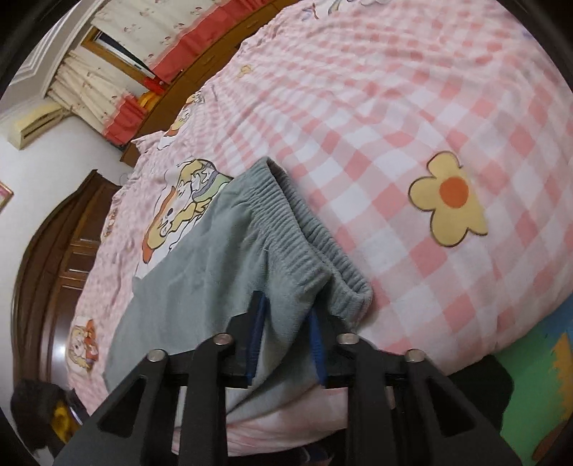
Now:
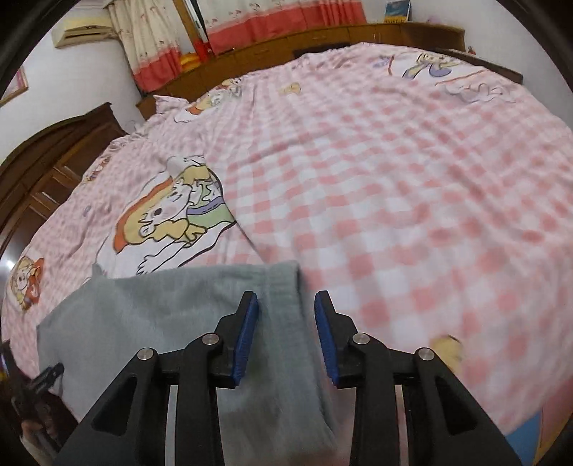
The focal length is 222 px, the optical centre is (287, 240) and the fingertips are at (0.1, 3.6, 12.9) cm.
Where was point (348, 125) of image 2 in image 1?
[295, 69]
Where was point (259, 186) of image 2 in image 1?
[241, 145]
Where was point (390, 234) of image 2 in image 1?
[350, 111]
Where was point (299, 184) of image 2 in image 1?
[269, 125]
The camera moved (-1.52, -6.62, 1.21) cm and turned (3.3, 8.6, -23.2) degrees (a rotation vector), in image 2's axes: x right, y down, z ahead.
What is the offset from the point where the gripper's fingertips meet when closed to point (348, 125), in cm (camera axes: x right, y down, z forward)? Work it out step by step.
In image 1: (295, 69)
Lens distortion: too large to triangulate
Estimated depth: about 27.1 cm
Right of the camera: about 8.6 cm
Down from the camera: about -16.1 cm
From the fingertips = (right, down, depth) - fingertips = (8.6, -16.1, 27.1) - (0.1, 3.6, 12.9) = (8.5, -19.7, 14.2) cm
Between the fingers? no
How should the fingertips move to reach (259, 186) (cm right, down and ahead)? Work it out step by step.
In image 1: (241, 145)
Lens distortion: too large to triangulate
Estimated depth: about 25.2 cm
Right of the camera: about -3.3 cm
Down from the camera: about -6.4 cm
From the fingertips = (right, down, depth) - fingertips = (-3.3, -6.4, 25.2) - (0.1, 3.6, 12.9) = (-3.4, -10.0, 12.3) cm
Between the fingers? no
